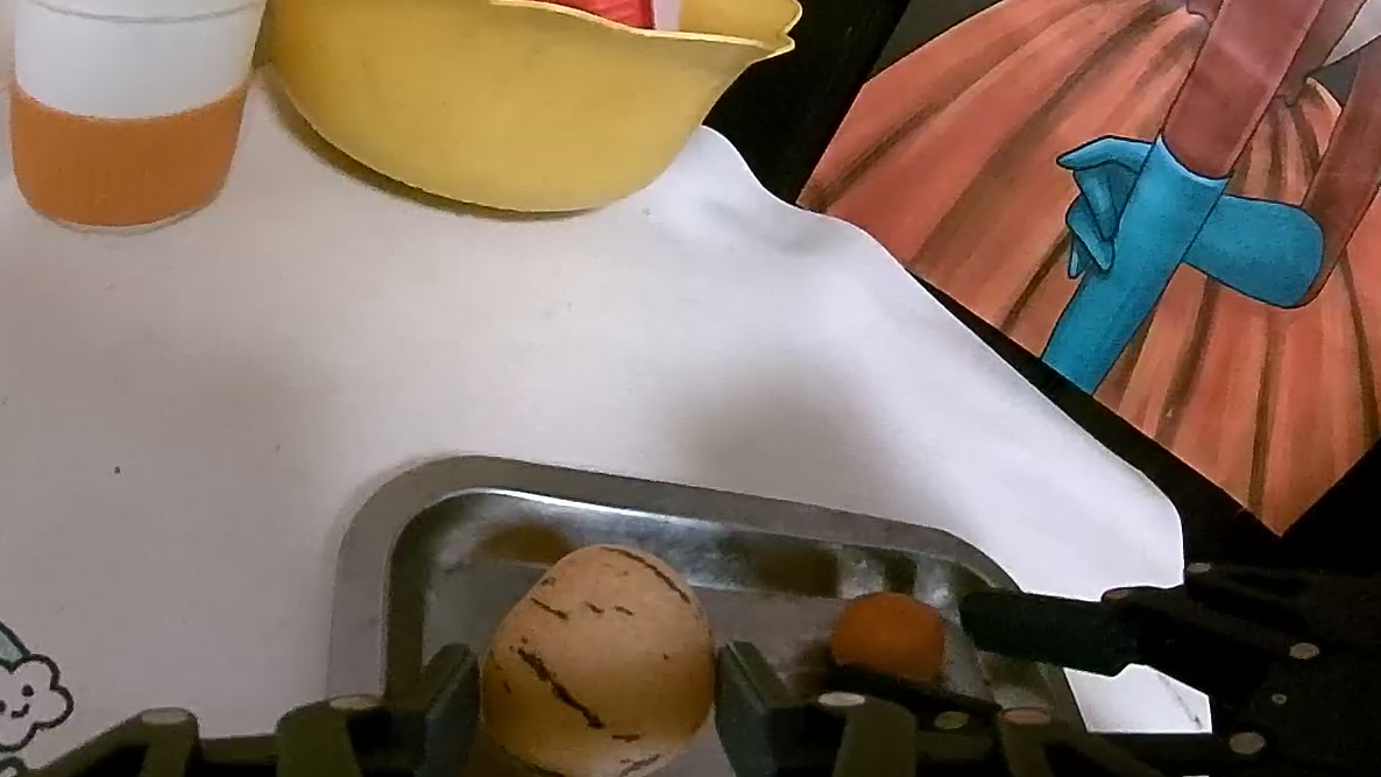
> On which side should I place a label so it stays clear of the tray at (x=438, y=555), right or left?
right
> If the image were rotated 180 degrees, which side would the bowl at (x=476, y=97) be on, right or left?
right
